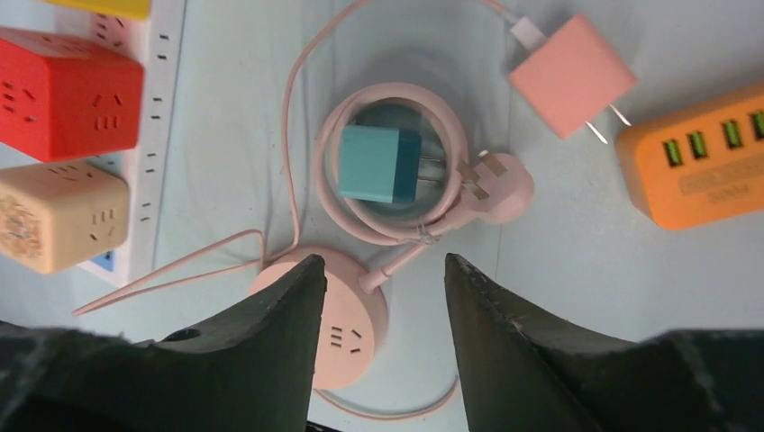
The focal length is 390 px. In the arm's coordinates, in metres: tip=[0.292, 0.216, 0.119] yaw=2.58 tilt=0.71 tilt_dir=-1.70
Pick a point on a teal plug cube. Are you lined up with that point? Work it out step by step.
Teal plug cube: pixel (380, 150)
Where the gripper would land if lowered straight down: (434, 211)
Gap right in the picture ~ -0.028 m
Gap up in the picture ~ 0.035 m
Picture right, in the arm's axes = (cos(yaw), sin(yaw)) = (cos(2.58), sin(2.58)) = (-0.846, 0.533)
Picture up, in the arm's axes = (-sin(yaw), cos(yaw)) = (-0.533, -0.846)
Move = gap right * picture right + gap up * picture up = -0.028 * (-0.846, 0.533) + 0.035 * (-0.533, -0.846) = (0.005, -0.045) m
New position = tip + move = (0.292, 0.216) + (0.005, -0.045) = (0.297, 0.171) m
Distance to move = sqrt(0.005**2 + (-0.045)**2) = 0.045 m
Lined up (within 0.02 m)? 0.045 >= 0.02, so no
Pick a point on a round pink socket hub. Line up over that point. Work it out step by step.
Round pink socket hub: pixel (354, 317)
Where the gripper would land if lowered straight down: (434, 211)
Gap right in the picture ~ -0.049 m
Gap up in the picture ~ -0.073 m
Picture right, in the arm's axes = (cos(yaw), sin(yaw)) = (cos(2.58), sin(2.58)) = (-0.846, 0.533)
Picture up, in the arm's axes = (-sin(yaw), cos(yaw)) = (-0.533, -0.846)
Move = gap right * picture right + gap up * picture up = -0.049 * (-0.846, 0.533) + (-0.073) * (-0.533, -0.846) = (0.080, 0.036) m
New position = tip + move = (0.292, 0.216) + (0.080, 0.036) = (0.372, 0.252) m
Distance to move = sqrt(0.080**2 + 0.036**2) = 0.088 m
Lined up to begin with (within 0.02 m)? 0.088 >= 0.02, so no
